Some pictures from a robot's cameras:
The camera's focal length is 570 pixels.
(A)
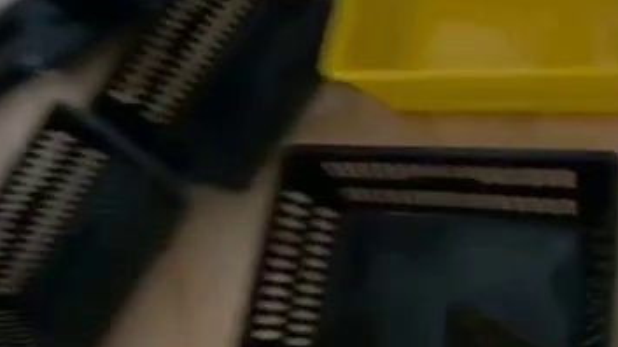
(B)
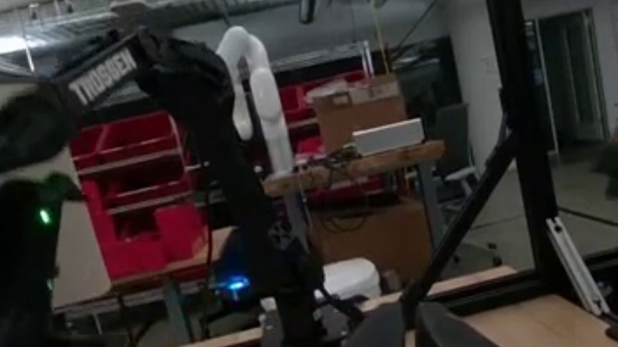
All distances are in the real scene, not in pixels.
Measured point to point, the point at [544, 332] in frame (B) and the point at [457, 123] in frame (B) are 296.6 cm apart.
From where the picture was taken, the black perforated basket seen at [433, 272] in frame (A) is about 28.6 cm away.
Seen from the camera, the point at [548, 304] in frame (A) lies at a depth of 25.2 cm.
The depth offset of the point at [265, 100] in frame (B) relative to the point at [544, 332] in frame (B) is 163.1 cm.
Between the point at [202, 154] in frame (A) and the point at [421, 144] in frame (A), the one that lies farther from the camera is the point at [202, 154] in frame (A).
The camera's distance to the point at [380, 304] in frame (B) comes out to 88.3 cm.
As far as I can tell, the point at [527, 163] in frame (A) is 22.3 cm from the camera.
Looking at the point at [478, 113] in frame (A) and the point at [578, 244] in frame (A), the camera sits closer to the point at [578, 244] in frame (A).
